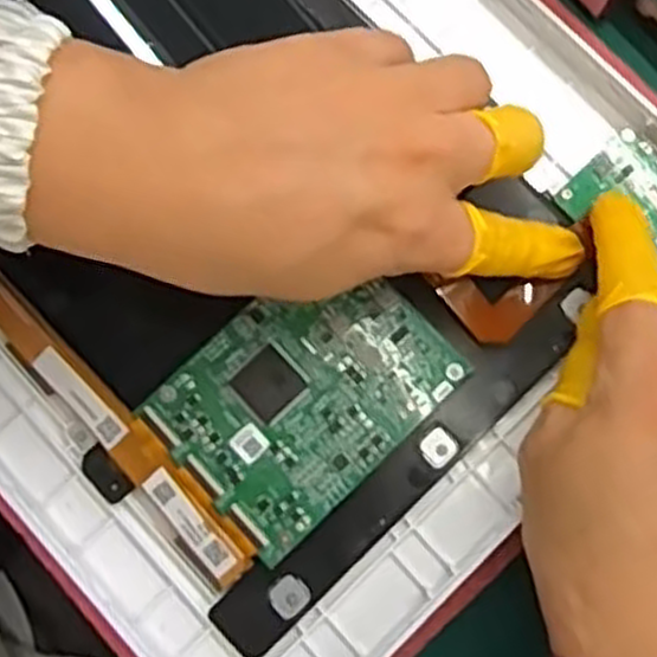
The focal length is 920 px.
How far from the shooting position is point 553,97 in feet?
1.105

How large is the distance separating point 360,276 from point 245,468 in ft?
0.278

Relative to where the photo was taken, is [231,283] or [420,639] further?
[420,639]

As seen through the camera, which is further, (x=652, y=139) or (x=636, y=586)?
(x=652, y=139)

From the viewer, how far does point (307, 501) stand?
0.315m

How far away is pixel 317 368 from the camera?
0.319m

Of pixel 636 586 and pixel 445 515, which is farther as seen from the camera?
pixel 445 515

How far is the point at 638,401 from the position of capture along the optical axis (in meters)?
0.258

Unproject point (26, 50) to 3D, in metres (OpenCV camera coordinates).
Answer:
(-0.076, -0.070, 0.227)

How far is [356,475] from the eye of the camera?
315 millimetres

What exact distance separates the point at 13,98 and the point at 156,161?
38mm

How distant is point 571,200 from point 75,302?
234 millimetres

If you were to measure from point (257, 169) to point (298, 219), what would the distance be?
1.8 cm

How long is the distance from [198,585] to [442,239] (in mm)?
143

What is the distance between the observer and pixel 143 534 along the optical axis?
0.321 meters

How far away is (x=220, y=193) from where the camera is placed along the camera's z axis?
245mm

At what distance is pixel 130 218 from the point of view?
24.3 cm

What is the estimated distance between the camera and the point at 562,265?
31.3 centimetres

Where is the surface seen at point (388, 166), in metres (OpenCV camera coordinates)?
(0.017, -0.047, 0.261)

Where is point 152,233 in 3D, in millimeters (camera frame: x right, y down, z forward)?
(-48, -26, 247)

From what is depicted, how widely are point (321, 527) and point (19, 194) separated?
0.152 metres
